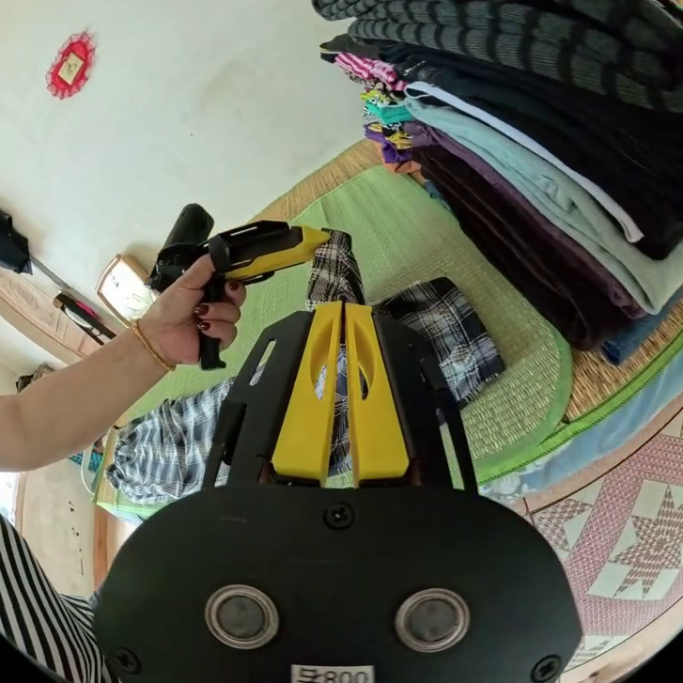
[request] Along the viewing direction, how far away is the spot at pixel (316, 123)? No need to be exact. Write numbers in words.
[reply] seven hundred eight millimetres
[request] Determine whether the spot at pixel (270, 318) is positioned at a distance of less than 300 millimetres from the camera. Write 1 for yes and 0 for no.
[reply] 0
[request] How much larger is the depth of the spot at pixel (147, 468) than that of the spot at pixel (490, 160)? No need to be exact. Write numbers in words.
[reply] three hundred thirteen millimetres
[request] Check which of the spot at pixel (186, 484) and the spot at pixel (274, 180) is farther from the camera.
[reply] the spot at pixel (274, 180)
